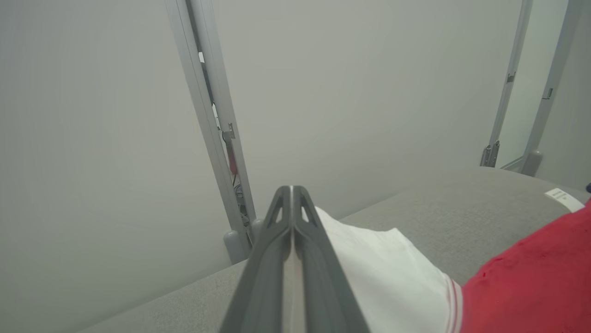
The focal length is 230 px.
nearest pick (pixel (55, 68), pixel (489, 237)): pixel (489, 237)
d(pixel (423, 187), pixel (240, 101)): 40.8 centimeters
camera-to-pixel (114, 87) distance: 37.6 centimeters
pixel (423, 187) distance from lens: 44.1 centimeters
pixel (440, 29) depth value: 60.3 centimeters
true distance pixel (114, 87) to pixel (489, 237): 60.9 centimeters
pixel (240, 101) compared to pixel (398, 99), nearer: pixel (240, 101)
